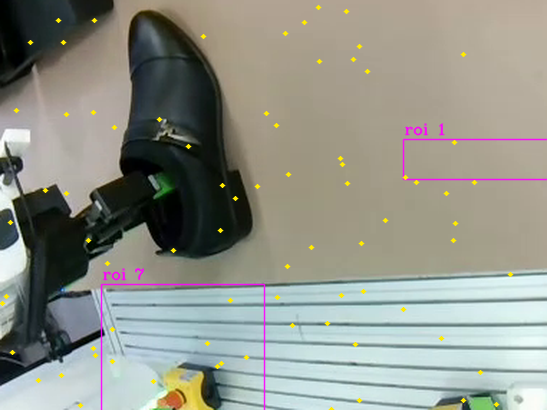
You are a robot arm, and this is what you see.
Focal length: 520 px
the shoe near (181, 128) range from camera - 492 mm
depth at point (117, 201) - 460 mm
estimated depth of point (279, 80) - 487 mm
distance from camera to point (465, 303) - 564 mm
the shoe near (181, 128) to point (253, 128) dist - 73 mm
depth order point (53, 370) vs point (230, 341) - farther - point (53, 370)
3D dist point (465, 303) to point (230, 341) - 406 mm
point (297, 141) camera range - 490 mm
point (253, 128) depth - 519 mm
